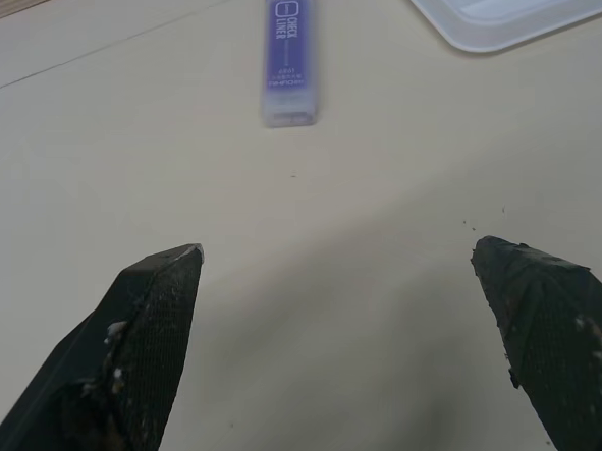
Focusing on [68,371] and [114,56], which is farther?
[114,56]

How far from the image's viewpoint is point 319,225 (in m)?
0.171

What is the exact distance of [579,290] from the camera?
0.068 meters

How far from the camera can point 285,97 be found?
19.3 centimetres

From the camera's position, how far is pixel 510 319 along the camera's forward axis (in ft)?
0.277

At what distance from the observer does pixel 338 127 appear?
0.641 feet

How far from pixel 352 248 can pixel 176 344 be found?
3.61 inches

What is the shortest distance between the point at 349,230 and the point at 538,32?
0.142 metres

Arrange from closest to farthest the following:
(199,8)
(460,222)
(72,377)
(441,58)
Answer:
(72,377) < (460,222) < (441,58) < (199,8)

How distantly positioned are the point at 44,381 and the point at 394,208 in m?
0.139

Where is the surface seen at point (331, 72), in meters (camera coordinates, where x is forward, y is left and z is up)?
(0.211, -0.016, 0.081)

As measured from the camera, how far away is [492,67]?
0.196 meters

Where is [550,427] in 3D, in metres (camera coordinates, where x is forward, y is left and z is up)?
(0.073, -0.046, -0.037)

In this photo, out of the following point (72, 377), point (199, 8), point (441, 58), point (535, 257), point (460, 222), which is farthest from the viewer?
point (199, 8)

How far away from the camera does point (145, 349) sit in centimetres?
6.8

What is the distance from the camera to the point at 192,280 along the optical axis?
0.316 ft

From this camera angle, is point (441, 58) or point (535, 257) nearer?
point (535, 257)

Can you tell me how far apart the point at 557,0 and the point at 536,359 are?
211 mm

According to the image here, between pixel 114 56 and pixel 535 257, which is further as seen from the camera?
pixel 114 56

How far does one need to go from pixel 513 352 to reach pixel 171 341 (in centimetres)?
7.1

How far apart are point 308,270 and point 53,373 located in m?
0.106

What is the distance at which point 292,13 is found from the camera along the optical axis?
21.6cm

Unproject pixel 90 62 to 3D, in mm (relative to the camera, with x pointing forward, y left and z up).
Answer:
(252, 133, 103)
